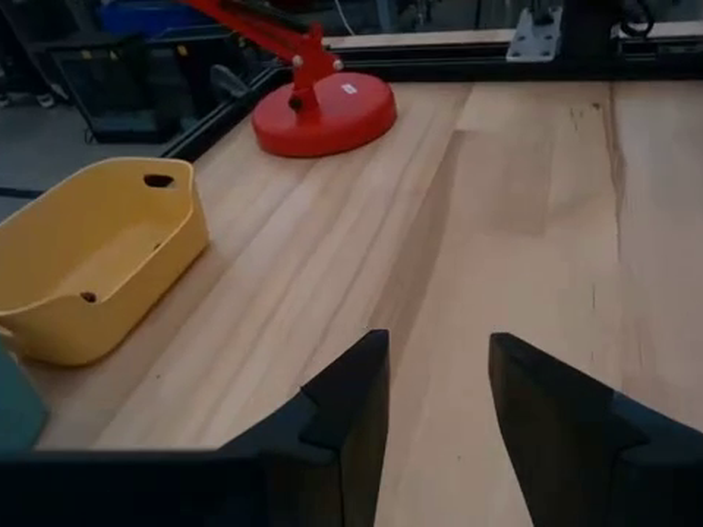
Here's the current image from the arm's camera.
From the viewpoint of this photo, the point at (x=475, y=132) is 432 millimeters away.
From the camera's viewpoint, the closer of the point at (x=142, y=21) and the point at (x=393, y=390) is the point at (x=393, y=390).
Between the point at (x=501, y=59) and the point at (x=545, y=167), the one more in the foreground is the point at (x=545, y=167).
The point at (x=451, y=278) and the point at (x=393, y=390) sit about 87 millimeters from each other.
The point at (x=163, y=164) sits 361 millimeters from the camera.
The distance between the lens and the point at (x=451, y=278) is 295 millimeters.
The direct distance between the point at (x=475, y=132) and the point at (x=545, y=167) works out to 87 millimeters.
